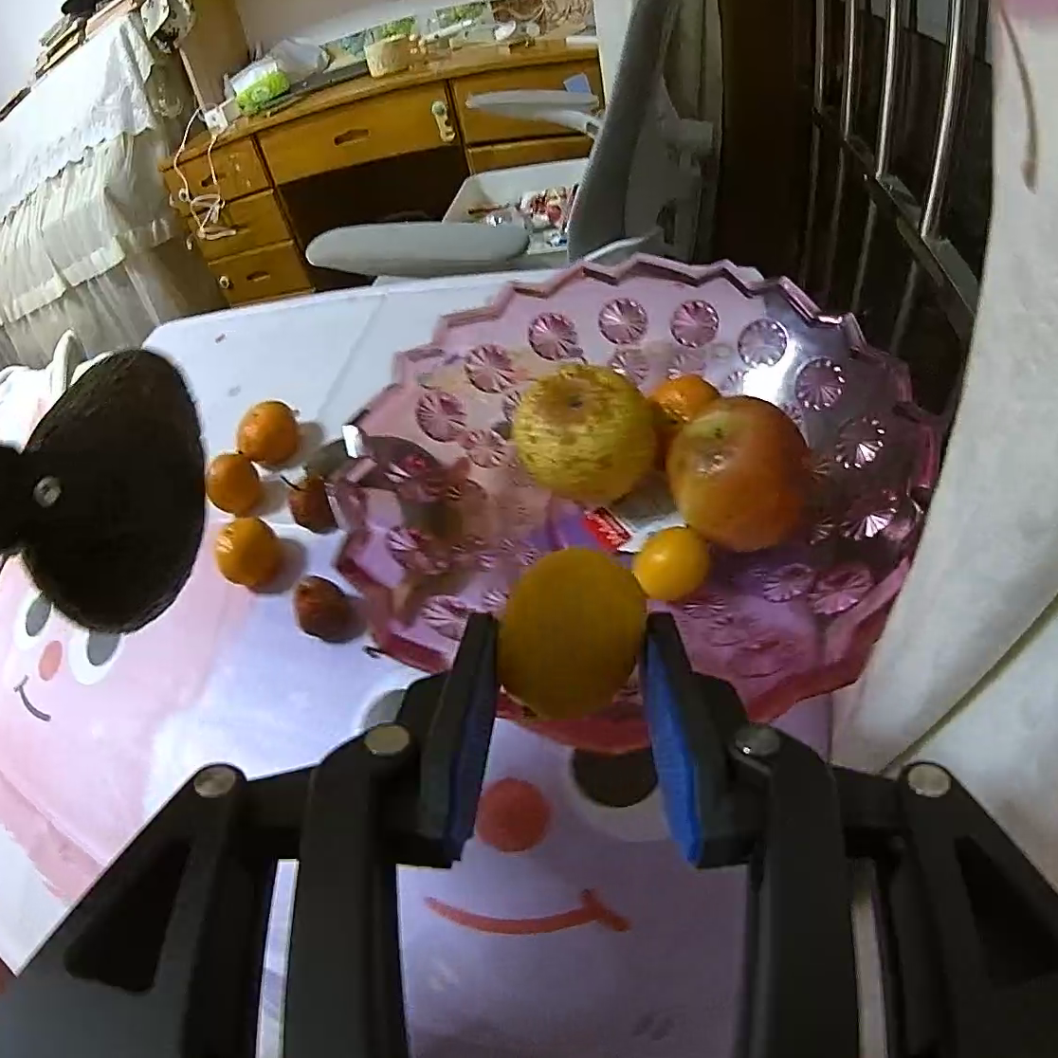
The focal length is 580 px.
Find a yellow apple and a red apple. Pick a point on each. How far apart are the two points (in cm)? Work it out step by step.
Yellow apple: pixel (584, 430), depth ≈ 26.0 cm
Red apple: pixel (743, 470), depth ≈ 23.3 cm
Offset across the image ≈ 6.8 cm
Depth offset = 26.0 - 23.3 = 2.7 cm
Distance = √(offset across the image² + depth offset²) = √(6.8² + 2.7²) = 7.3 cm
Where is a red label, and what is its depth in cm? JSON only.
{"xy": [608, 530], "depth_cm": 29.3}
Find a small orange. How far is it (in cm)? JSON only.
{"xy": [573, 632], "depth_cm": 10.7}
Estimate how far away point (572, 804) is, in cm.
21.5
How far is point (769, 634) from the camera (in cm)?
21.4
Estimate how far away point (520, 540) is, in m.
0.29
